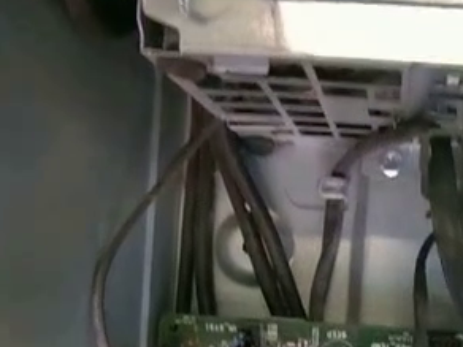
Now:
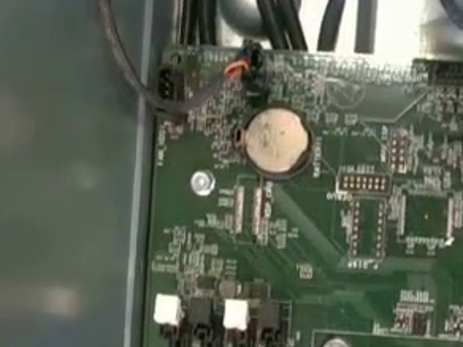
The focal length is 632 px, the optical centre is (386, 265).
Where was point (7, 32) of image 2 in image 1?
out of view
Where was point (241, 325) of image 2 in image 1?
out of view
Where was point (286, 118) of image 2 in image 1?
out of view
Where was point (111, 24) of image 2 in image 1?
out of view
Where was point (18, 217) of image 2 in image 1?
out of view
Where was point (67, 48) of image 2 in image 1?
out of view
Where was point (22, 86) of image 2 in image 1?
out of view
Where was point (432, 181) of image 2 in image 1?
out of view
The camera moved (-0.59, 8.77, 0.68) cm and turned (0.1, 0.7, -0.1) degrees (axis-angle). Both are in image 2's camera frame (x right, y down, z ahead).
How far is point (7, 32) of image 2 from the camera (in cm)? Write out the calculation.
Same point in image 1: out of view, so can't triangulate
Depth by eye ≈ 12.7 cm
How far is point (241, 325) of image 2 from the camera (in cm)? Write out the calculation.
Same point in image 1: out of view, so can't triangulate
Depth by eye ≈ 18.5 cm
